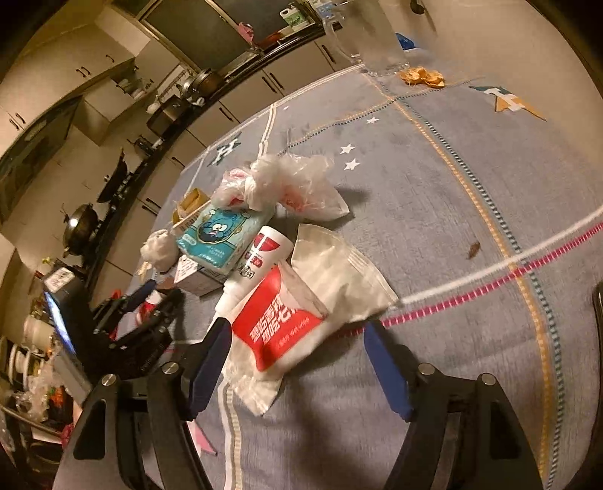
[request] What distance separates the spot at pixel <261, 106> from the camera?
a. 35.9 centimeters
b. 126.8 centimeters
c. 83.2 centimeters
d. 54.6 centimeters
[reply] b
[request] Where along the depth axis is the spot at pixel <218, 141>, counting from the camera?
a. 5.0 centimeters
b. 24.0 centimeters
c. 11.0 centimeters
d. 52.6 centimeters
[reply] d
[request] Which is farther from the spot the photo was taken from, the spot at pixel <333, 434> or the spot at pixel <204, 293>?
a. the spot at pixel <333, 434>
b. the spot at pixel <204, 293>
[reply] b
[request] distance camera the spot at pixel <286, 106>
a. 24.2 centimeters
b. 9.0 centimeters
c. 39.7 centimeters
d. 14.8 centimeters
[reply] c
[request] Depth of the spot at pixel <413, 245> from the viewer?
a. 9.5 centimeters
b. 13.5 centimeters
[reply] b
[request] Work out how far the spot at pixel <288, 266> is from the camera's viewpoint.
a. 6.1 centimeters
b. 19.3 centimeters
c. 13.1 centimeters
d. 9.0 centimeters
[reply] c
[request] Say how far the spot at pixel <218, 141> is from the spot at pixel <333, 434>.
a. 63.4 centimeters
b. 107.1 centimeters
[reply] a
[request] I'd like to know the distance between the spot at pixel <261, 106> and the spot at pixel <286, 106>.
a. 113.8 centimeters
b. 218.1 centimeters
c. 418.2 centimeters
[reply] a
